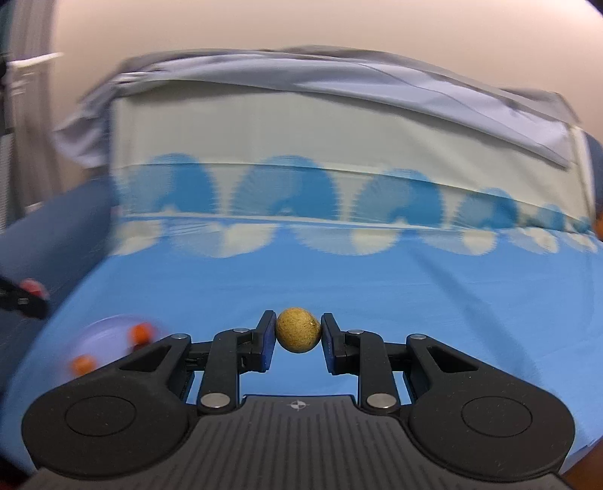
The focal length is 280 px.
What distance is the blue cloth at (415, 294) from the camera at (cm)? Return JSON. -> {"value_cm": 47.0}
What distance is the tan round fruit at (298, 336) from the camera at (cm)? Return JSON. -> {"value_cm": 11.8}
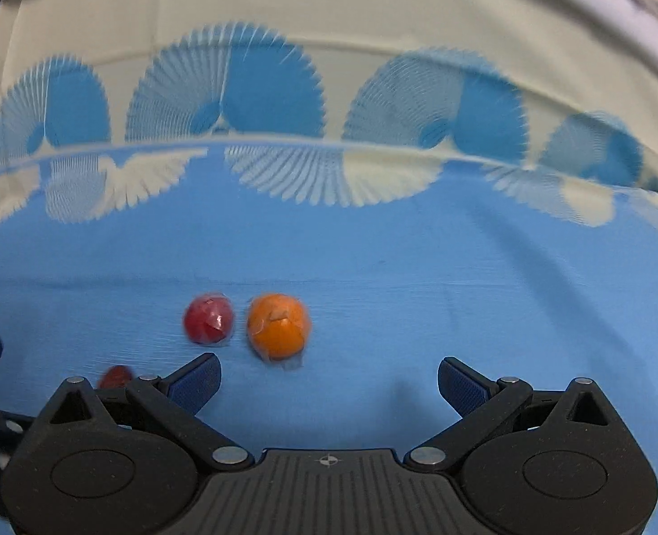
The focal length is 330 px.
What distance is the date at (116, 377) from the camera at (cm)? Return JSON. -> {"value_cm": 15.1}
What distance is point (207, 6) from the camera at (cm)? Return JSON. -> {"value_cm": 30.7}
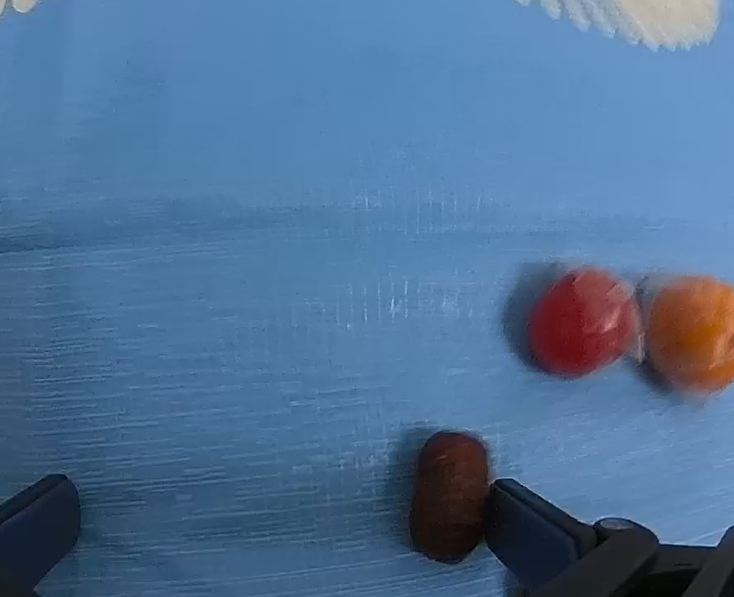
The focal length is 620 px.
What distance is the wrapped red fruit at (582, 322) from the camera at (cm)? Return JSON. -> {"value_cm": 16.5}
What distance is the dark red date at (450, 508) from the camera at (cm)? Return JSON. -> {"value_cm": 14.1}
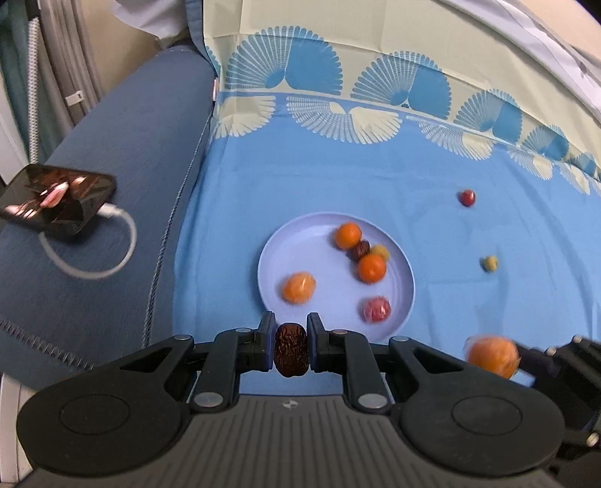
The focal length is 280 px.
What distance is the red wrapped fruit at (376, 308) from the camera at (cm)? Return JSON. -> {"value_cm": 30.8}
What distance is the yellow fruit at (489, 262) from the camera at (cm)? Return JSON. -> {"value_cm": 36.6}
